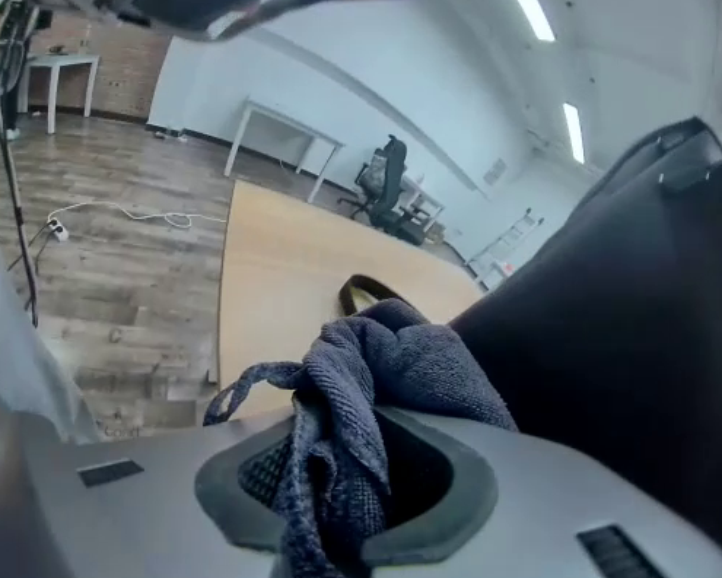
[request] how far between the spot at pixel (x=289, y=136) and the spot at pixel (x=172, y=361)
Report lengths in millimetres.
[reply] Straight line: 2953 millimetres.
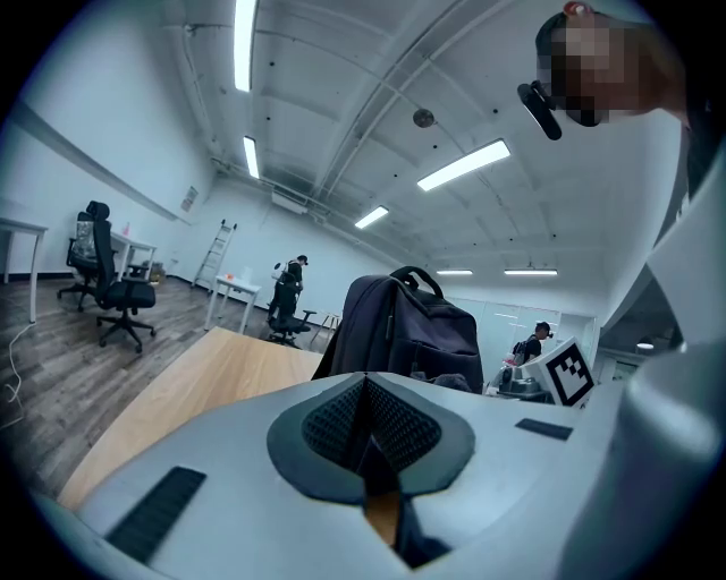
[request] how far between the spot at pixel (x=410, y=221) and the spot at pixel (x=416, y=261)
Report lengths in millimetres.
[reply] Straight line: 1715 millimetres.
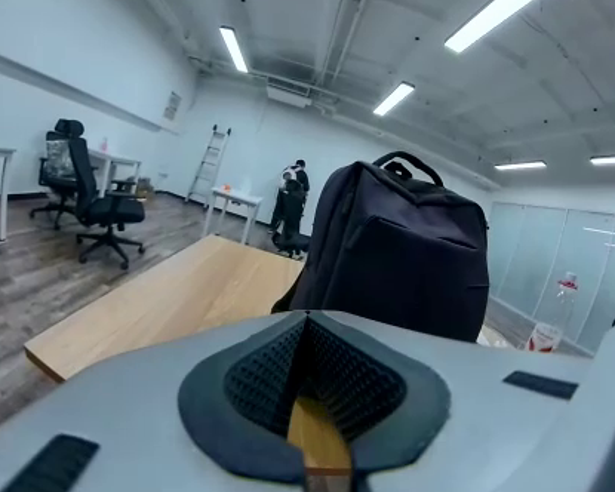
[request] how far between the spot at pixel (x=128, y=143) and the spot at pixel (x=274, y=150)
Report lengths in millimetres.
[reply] Straight line: 2928 millimetres.
